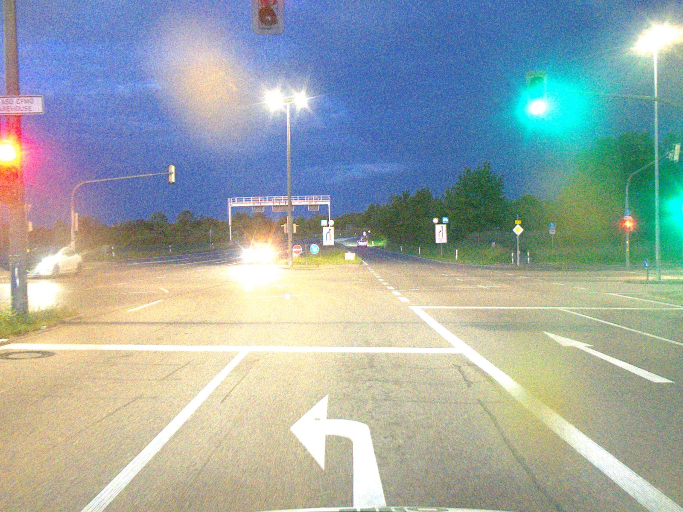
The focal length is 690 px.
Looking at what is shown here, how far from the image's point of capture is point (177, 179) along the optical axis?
48.7m

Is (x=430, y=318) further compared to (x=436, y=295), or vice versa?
(x=436, y=295)

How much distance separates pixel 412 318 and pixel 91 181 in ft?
123

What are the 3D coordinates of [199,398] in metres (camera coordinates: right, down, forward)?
(-1.46, 1.39, 7.10)

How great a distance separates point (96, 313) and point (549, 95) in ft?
46.7

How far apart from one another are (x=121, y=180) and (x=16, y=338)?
123 feet

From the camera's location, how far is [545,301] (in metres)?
20.1

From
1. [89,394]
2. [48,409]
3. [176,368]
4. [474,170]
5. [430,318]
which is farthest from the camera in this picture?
[474,170]

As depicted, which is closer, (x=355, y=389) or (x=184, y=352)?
(x=355, y=389)

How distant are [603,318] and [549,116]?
301 inches

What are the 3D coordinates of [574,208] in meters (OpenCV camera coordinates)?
(21.49, -4.13, 62.94)

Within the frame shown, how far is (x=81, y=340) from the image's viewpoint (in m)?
11.5

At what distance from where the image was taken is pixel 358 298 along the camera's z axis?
21.2m

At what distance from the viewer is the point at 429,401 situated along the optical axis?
700 cm

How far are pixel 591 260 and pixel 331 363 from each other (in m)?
45.5

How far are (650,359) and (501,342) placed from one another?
241 cm

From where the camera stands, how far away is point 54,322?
43.4ft

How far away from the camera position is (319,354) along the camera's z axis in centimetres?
997

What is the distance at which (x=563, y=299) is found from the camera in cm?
2083

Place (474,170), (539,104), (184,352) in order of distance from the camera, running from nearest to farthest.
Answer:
(184,352)
(539,104)
(474,170)

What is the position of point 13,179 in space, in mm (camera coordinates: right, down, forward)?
(-6254, -1389, 13262)

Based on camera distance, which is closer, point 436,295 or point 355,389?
point 355,389

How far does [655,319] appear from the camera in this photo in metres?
15.0
